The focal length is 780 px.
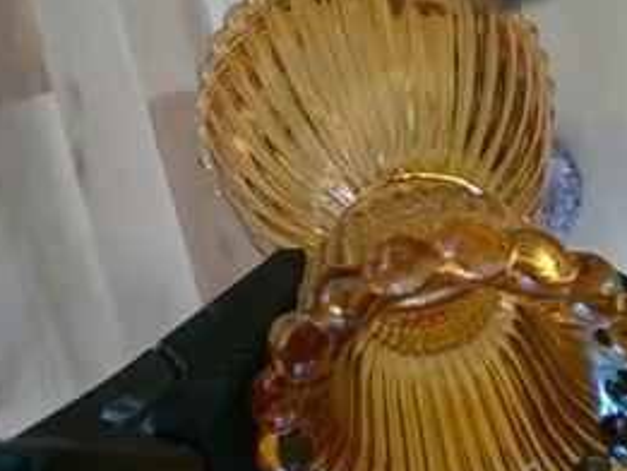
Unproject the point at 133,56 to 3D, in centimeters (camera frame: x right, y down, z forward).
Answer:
(-9.4, -9.4, 40.9)

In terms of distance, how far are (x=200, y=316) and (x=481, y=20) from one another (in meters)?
0.068

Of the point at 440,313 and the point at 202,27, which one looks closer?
the point at 440,313

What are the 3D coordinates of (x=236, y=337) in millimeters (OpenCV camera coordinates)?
(-8, 10, 81)

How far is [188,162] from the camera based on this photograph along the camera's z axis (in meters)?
0.407

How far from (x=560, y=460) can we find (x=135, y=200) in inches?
13.80

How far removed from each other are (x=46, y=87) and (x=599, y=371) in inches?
14.95

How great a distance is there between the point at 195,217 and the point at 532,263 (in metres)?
0.342

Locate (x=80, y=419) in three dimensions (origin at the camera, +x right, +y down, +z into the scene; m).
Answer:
(-0.019, 0.015, 0.067)

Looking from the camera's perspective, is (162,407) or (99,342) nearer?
(162,407)

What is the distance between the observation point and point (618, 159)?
1.306ft

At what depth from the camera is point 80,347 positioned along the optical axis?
40.9 centimetres

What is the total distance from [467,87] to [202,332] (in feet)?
0.188

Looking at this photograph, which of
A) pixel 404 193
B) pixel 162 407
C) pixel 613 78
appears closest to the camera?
pixel 162 407

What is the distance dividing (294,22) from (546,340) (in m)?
0.063

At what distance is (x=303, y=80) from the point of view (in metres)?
0.115

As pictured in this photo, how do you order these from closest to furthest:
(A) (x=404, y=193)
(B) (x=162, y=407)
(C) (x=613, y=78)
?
1. (B) (x=162, y=407)
2. (A) (x=404, y=193)
3. (C) (x=613, y=78)

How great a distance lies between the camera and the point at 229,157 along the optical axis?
0.391ft

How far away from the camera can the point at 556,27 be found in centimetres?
40.0

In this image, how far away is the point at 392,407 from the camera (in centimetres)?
8.6

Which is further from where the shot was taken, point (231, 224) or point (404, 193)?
point (231, 224)

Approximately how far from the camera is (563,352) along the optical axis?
8.3 cm

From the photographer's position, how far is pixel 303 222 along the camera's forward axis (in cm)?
10.9
